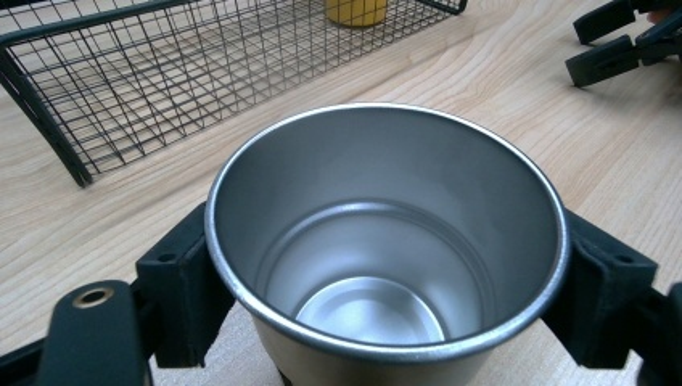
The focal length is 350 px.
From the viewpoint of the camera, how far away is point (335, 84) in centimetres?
26.9

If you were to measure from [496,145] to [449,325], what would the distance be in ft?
0.19

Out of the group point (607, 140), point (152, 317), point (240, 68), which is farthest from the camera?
point (240, 68)

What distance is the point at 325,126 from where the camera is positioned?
97 mm

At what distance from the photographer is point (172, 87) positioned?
263 mm

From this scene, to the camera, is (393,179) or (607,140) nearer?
(393,179)

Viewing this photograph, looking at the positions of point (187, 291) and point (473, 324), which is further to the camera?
point (473, 324)

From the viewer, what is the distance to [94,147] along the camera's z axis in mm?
217

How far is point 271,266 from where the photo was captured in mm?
102

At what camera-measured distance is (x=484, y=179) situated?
0.303ft

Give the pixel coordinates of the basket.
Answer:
[121, 79]

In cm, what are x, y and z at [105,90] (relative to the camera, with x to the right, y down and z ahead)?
(-17.7, -7.7, 25.9)

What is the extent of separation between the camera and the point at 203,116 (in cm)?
23.8

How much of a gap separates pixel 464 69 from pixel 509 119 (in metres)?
0.07

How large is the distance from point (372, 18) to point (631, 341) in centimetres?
32.8

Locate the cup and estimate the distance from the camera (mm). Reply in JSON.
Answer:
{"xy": [386, 242], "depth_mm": 123}

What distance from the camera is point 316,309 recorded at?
0.403ft

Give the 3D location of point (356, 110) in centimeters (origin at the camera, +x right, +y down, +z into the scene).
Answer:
(0.4, -2.3, 9.7)

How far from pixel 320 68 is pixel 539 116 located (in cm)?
16.8
